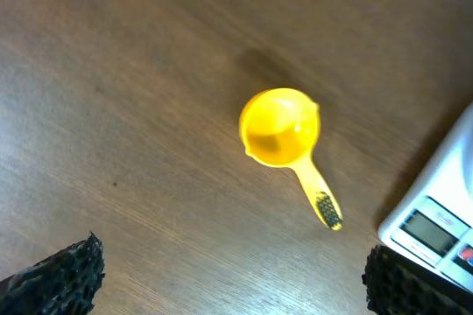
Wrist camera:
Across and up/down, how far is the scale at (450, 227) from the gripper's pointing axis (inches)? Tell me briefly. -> The gripper should go 8.4 inches right and 4.5 inches down.
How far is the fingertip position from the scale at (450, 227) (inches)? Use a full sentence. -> From the fingertips, the distance to the scale comes to 11.3 inches.
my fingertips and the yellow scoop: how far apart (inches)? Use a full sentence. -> The separation between the fingertips and the yellow scoop measures 7.0 inches.
